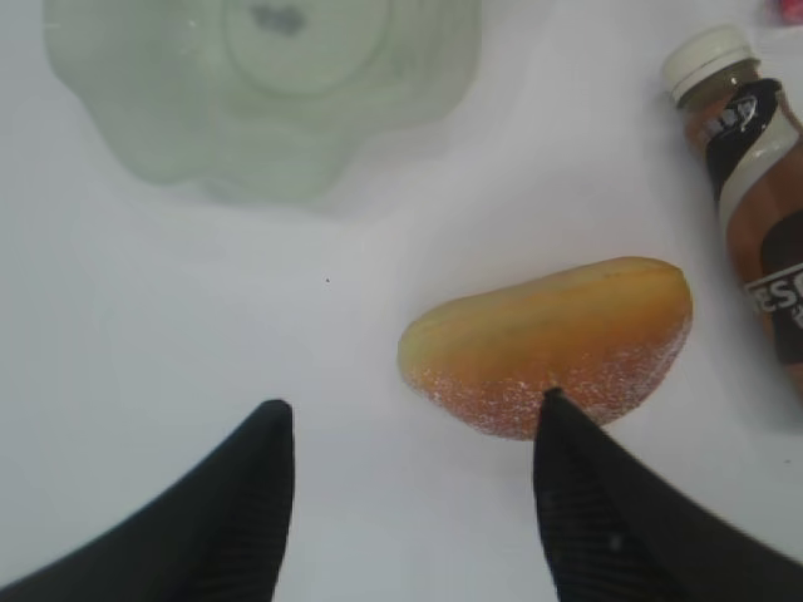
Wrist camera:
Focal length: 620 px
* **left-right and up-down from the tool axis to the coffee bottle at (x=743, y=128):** Right 12 cm, then up 4 cm
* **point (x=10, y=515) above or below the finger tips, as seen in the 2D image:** Below
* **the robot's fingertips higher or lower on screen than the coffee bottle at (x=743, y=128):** Lower
